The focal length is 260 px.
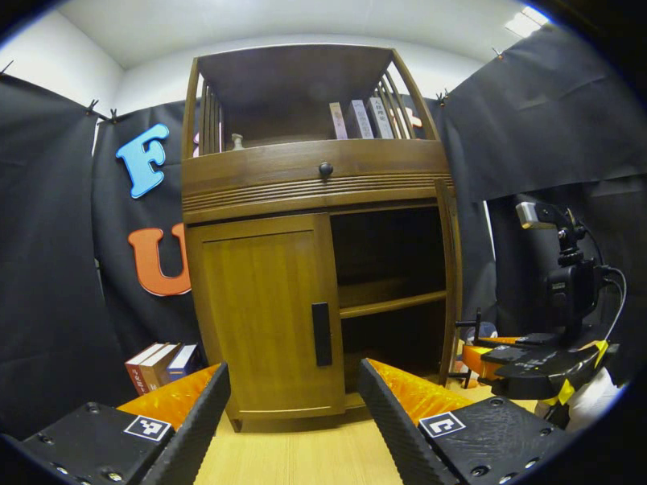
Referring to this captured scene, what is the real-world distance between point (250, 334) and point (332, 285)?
0.19m

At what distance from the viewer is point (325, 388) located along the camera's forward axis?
0.45 m

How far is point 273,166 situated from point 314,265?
0.21 m

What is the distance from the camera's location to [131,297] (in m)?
0.77

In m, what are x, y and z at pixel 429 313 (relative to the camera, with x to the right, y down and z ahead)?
(0.298, 0.218, 0.649)

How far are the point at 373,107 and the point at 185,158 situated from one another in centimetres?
57.5

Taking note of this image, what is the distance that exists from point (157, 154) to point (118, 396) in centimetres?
111.7

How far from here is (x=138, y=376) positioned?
0.38 meters

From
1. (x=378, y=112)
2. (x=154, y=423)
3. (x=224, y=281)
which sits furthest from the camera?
(x=378, y=112)

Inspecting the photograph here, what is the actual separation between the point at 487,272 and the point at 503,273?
96 mm

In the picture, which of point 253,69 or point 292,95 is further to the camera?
point 292,95

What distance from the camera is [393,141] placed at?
1.547 ft

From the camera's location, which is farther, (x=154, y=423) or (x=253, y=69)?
(x=253, y=69)

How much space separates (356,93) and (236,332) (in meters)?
0.89

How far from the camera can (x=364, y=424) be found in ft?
1.58

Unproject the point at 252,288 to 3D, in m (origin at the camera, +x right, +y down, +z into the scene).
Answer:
(-0.125, 0.092, 0.435)

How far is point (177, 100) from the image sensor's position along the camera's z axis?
3.108 ft

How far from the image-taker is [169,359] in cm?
46.6

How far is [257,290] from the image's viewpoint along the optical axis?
1.430 feet

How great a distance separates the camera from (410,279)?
2.319 ft

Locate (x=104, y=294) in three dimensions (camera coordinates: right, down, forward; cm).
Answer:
(-86.9, 23.0, 73.1)

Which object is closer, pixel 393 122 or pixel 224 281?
pixel 224 281

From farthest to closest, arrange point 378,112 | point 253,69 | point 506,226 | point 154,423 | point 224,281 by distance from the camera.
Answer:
point 506,226 → point 378,112 → point 253,69 → point 224,281 → point 154,423
